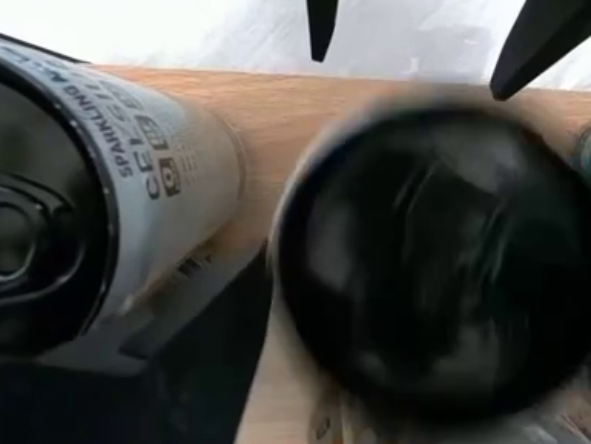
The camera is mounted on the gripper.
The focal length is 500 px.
which closer to fingertip, the light wooden board seen at <275, 106> or the can seen at <60, 174>

the can

